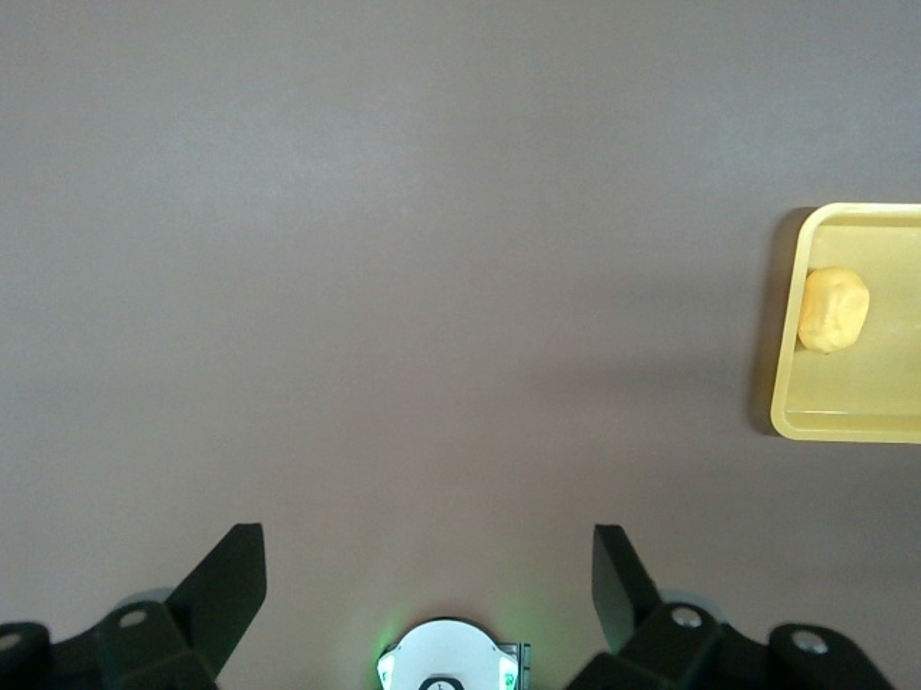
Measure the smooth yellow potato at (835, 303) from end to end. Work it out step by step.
Actual span ~ 9.0 cm
Edges: (828, 352), (841, 268)
Apparent span = sqrt((841 - 828)**2 + (352 - 268)**2) = 85 px
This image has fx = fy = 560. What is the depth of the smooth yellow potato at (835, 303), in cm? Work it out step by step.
Distance = focal length * actual span / apparent span = 560 * 9.0 / 85 = 59.3 cm
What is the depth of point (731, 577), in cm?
69.9
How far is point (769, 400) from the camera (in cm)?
64.5
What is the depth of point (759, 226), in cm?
60.1
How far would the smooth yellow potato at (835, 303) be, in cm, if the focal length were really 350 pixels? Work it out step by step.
Distance = focal length * actual span / apparent span = 350 * 9.0 / 85 = 37.1 cm
